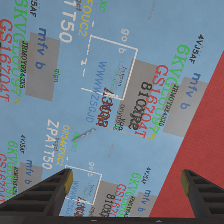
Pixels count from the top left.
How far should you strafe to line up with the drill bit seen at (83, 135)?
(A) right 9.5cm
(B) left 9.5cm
B
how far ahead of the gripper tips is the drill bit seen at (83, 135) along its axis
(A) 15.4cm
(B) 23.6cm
B
